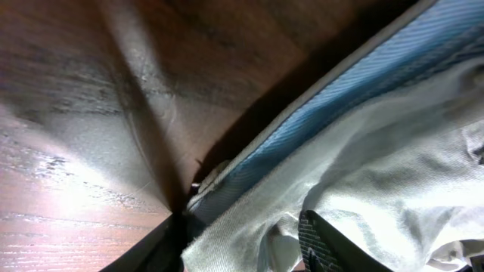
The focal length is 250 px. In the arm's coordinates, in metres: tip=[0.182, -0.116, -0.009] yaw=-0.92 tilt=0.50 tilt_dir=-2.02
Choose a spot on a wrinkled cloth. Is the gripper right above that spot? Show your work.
Wrinkled cloth: pixel (386, 173)
Where the gripper would land: (241, 223)
Offset right in the image ≈ 0.062 m
Offset up in the image ≈ 0.007 m
Image right, in the arm's axes = (cos(yaw), sin(yaw)) = (cos(-0.92), sin(-0.92)) = (0.606, -0.796)
Image up, in the arm's axes = (-sin(yaw), cos(yaw)) = (0.796, 0.606)
Move = offset right × image right + offset up × image up = 0.062 × (0.606, -0.796) + 0.007 × (0.796, 0.606) = (0.043, -0.045) m
Target = tip + move = (0.182, -0.116) + (0.043, -0.045) = (0.225, -0.161) m
Distance to move = √(0.043² + (-0.045)²) = 0.062 m
Lined up (within 0.02 m)? 0.062 ≥ 0.02, so no
